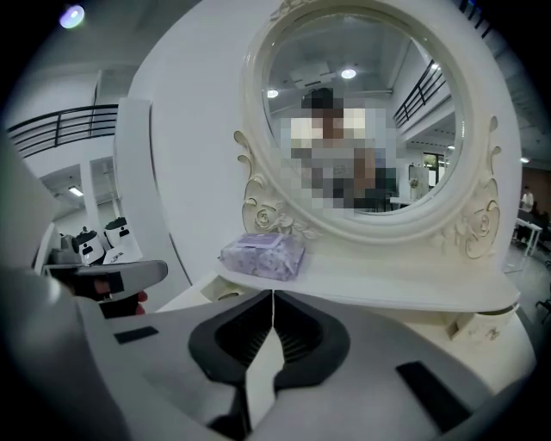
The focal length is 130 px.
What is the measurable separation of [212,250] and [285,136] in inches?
21.87

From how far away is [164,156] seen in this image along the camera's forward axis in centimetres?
56.2

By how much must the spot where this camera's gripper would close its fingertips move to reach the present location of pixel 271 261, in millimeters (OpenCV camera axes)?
(1, 8, 114)

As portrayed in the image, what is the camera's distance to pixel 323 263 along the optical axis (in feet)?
0.872

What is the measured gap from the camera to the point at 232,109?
0.966 feet

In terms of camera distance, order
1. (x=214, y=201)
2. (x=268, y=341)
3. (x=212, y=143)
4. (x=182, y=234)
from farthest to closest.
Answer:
(x=182, y=234)
(x=214, y=201)
(x=212, y=143)
(x=268, y=341)

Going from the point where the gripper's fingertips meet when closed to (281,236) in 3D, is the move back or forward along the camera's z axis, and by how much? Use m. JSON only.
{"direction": "forward", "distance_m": 0.160}

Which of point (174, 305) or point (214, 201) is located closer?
point (174, 305)

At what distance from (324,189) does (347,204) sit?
0.196ft

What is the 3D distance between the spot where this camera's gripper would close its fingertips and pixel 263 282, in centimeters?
14.2

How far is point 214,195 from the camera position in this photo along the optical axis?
0.448m

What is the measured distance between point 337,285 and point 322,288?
0.027m

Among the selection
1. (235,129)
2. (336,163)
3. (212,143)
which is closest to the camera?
(336,163)

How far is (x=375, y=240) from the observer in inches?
8.37

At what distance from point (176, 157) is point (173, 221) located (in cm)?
42.7

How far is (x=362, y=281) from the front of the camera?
0.638 feet

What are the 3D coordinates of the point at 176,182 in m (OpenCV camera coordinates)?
(-0.513, -0.230, 0.566)

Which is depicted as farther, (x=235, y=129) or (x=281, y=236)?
(x=235, y=129)

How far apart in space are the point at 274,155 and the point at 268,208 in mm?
120

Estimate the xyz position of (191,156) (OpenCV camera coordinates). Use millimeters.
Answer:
(-346, -289, 446)

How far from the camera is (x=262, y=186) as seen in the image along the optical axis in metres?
0.295

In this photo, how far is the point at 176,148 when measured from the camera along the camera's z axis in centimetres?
48.3

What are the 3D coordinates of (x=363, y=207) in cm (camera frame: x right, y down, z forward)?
(18.5, -4.0, 24.1)

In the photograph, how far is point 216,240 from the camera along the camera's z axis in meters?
0.535

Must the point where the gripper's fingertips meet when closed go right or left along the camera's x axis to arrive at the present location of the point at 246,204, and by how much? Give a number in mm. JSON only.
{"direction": "left", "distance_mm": 70}

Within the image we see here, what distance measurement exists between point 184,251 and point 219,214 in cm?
57.8

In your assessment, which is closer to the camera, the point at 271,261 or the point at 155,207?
the point at 271,261
